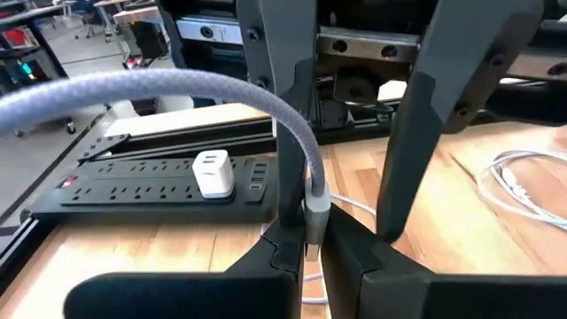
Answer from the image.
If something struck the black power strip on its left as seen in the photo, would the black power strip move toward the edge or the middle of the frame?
the middle
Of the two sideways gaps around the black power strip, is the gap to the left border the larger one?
no
